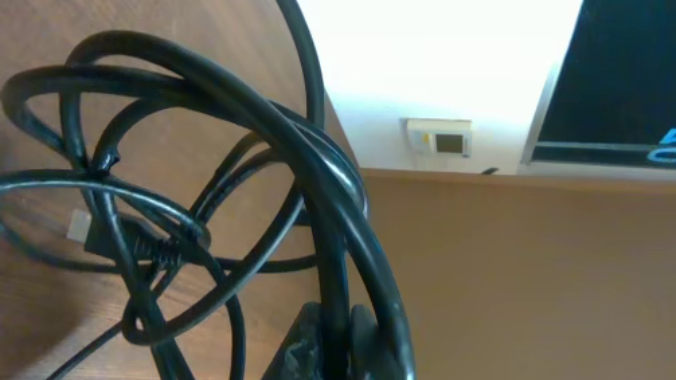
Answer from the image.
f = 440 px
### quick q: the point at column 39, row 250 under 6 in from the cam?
no

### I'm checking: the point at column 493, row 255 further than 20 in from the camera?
yes

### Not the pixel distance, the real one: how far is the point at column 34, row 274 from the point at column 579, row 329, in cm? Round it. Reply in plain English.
The direct distance between the point at column 34, row 274 and the point at column 579, row 329 works out to 86 cm.

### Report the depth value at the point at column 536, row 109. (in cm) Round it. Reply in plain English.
From where the picture was taken, the point at column 536, row 109 is about 77 cm away.

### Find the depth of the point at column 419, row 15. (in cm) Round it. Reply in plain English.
From the lens, the point at column 419, row 15 is about 58 cm away.

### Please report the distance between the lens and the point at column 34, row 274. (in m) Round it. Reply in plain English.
From the viewpoint of this photo, the point at column 34, row 274 is 0.28 m away.

